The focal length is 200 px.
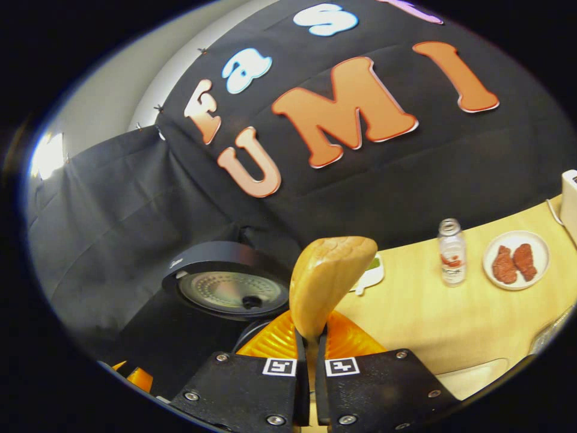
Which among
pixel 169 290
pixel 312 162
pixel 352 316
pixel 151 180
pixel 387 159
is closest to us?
pixel 169 290

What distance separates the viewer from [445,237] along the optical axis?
278 millimetres

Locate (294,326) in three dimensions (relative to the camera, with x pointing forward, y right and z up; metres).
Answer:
(0.100, 0.002, -0.076)

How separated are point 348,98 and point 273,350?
0.605 meters

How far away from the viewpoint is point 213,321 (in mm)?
951

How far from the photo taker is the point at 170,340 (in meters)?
0.681

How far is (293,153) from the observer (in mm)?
623

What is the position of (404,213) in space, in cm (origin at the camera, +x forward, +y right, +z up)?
(54.7, 37.5, 1.2)

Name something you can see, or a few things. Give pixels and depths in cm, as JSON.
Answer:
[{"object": "wooden spoon", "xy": [329, 282], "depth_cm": 8.1}]

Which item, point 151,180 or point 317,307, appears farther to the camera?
point 151,180

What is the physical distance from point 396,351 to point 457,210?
61.7cm

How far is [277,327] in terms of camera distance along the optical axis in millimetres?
100

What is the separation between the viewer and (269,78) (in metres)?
0.488

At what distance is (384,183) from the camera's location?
1.742 feet

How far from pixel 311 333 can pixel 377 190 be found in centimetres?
56.1

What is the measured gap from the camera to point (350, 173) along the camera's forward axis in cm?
56.9

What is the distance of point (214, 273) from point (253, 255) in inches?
3.08

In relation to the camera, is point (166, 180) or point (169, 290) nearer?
point (169, 290)
